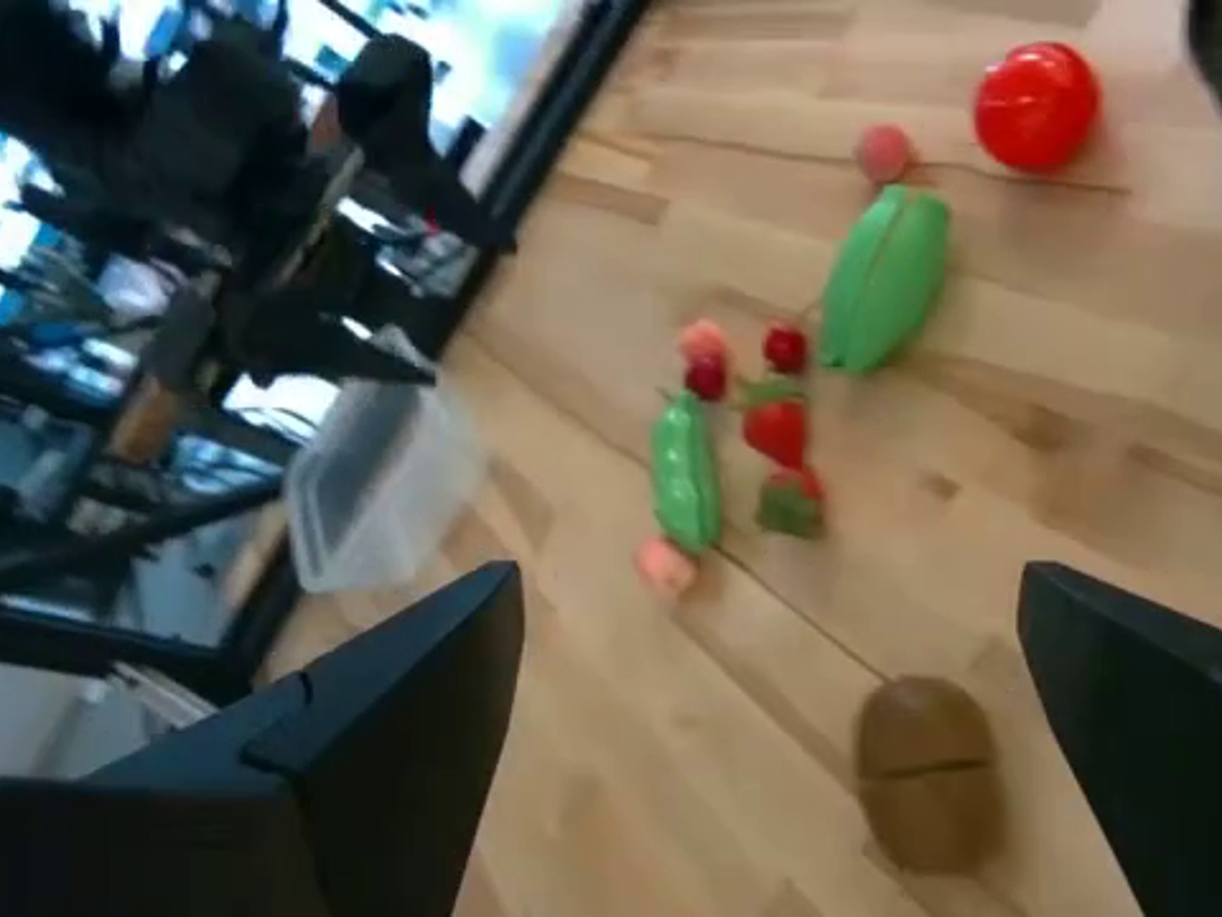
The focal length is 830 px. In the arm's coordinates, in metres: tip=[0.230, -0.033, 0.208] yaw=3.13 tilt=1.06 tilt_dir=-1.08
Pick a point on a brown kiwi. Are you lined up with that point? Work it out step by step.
Brown kiwi: pixel (920, 724)
Spot straight below the gripper: (1213, 776)
Gap right in the picture: about -0.077 m
Gap up in the picture: about 0.019 m
Picture right, in the arm's axes = (cos(yaw), sin(yaw)) = (cos(3.13), sin(3.13)) = (-1.000, 0.012)
Picture up, in the arm's axes = (-sin(yaw), cos(yaw)) = (-0.012, -1.000)
Move = gap right * picture right + gap up * picture up = -0.077 * (-1.000, 0.012) + 0.019 * (-0.012, -1.000) = (0.077, -0.020) m
New position = tip + move = (0.230, -0.033) + (0.077, -0.020) = (0.307, -0.053) m
Length of the move = sqrt(0.077^2 + (-0.020)^2) = 0.080 m
Lined up (within 0.02 m)? 0.080 >= 0.02, so no
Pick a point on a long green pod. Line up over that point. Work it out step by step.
Long green pod: pixel (683, 454)
Spot straight below the gripper: (1213, 776)
Gap right in the picture: about -0.204 m
Gap up in the picture: about 0.176 m
Picture right, in the arm's axes = (cos(yaw), sin(yaw)) = (cos(3.13), sin(3.13)) = (-1.000, 0.012)
Picture up, in the arm's axes = (-sin(yaw), cos(yaw)) = (-0.012, -1.000)
Move = gap right * picture right + gap up * picture up = -0.204 * (-1.000, 0.012) + 0.176 * (-0.012, -1.000) = (0.202, -0.178) m
New position = tip + move = (0.230, -0.033) + (0.202, -0.178) = (0.432, -0.211) m
Length of the move = sqrt(0.202^2 + (-0.178)^2) = 0.269 m
Lined up to begin with (within 0.02 m)? 0.269 >= 0.02, so no
